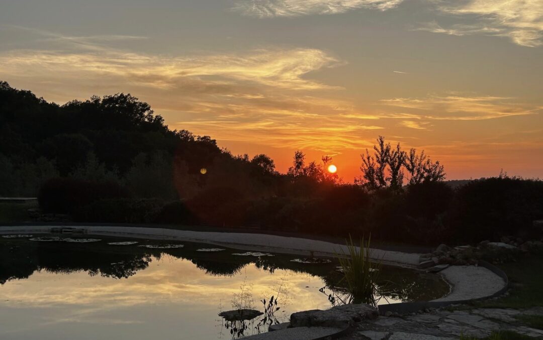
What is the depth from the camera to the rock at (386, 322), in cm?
686.3
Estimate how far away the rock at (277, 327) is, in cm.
690.2
